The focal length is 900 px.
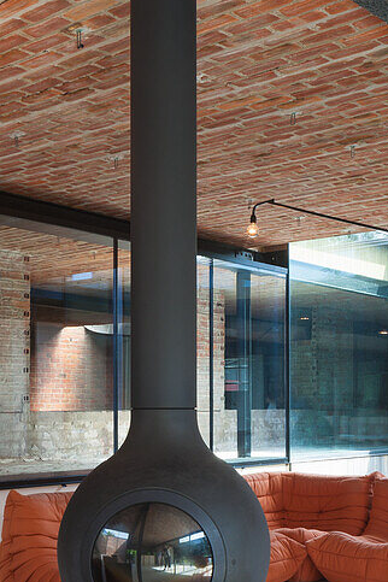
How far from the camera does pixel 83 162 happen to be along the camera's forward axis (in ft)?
21.5

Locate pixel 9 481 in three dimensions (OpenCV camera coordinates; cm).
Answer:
(-148, 152, 709)

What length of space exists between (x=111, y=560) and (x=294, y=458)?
24.3ft

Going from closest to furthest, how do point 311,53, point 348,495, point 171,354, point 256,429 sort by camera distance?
point 171,354, point 311,53, point 348,495, point 256,429

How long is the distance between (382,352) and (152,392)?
755 centimetres

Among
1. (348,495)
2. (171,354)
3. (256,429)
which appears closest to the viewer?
(171,354)

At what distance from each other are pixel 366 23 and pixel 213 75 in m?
0.96

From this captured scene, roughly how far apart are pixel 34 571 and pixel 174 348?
3.26 metres

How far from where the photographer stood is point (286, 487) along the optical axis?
749 centimetres

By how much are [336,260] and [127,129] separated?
193 inches

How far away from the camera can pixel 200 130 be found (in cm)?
580

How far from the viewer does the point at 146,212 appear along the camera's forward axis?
2.87 metres

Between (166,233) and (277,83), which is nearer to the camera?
(166,233)

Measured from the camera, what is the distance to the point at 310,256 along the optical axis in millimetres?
10157

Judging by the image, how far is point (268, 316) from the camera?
9.86m

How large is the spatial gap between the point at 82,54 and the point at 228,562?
290 centimetres

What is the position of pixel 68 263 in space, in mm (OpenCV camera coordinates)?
(-1096, -228, 7967)

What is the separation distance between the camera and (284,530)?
6.73 m

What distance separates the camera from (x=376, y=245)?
10.2m

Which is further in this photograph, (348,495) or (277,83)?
(348,495)

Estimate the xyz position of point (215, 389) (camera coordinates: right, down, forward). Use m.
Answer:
(0.22, 1.04, 9.32)

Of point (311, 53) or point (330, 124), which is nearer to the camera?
point (311, 53)

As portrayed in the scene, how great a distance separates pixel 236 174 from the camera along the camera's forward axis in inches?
272
